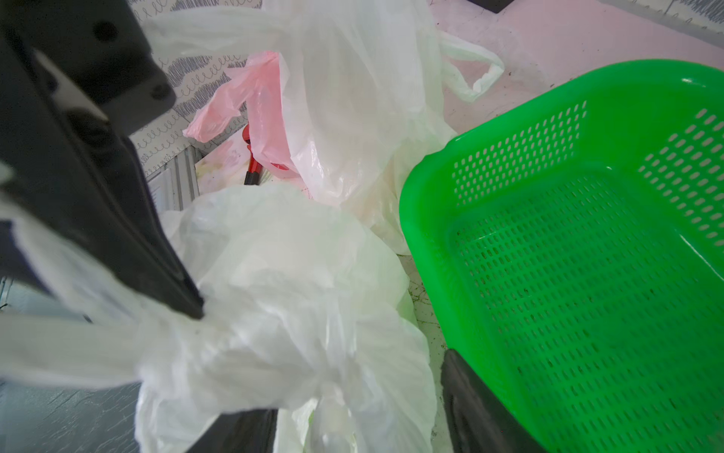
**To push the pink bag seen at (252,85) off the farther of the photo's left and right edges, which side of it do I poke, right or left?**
left

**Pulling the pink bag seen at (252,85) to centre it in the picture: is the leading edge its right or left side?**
right

